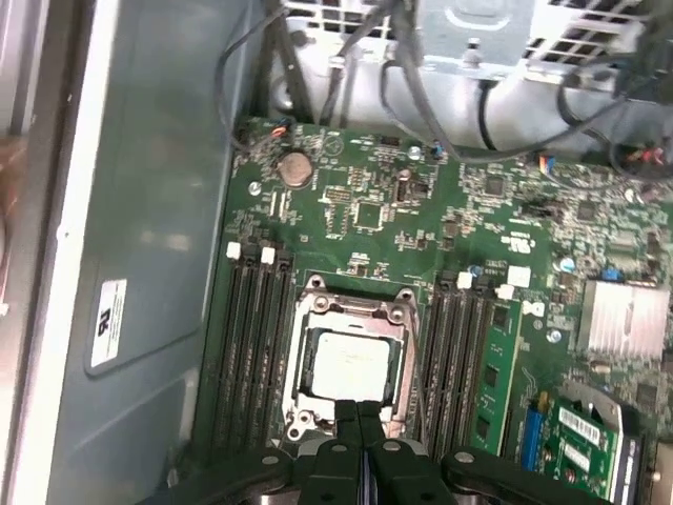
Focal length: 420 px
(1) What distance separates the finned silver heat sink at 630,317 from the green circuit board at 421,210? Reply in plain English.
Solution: I get 13.8 centimetres.
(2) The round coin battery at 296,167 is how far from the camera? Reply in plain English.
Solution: Close to 25.3 centimetres.
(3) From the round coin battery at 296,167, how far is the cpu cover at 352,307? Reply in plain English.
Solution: Straight line: 9.1 centimetres.
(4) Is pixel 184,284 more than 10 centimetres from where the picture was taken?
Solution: yep
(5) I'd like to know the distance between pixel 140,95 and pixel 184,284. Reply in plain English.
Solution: I'd say 10.0 centimetres.
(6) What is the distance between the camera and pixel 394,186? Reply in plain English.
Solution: Maybe 25.6 centimetres.
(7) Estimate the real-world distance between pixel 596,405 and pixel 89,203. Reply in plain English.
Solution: It's about 23.2 centimetres.
